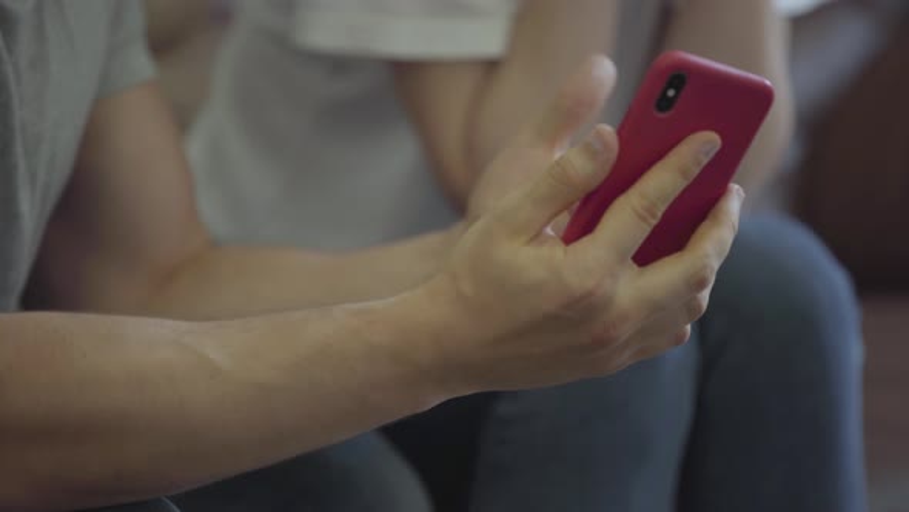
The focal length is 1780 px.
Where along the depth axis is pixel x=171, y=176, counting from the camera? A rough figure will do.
About 113 centimetres from the camera.

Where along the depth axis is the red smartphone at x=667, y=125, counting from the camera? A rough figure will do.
About 86 centimetres from the camera.

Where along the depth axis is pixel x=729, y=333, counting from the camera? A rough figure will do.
About 108 centimetres from the camera.

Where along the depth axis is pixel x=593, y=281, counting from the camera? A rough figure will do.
About 82 centimetres from the camera.

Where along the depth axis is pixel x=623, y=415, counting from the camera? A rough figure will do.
About 101 centimetres from the camera.

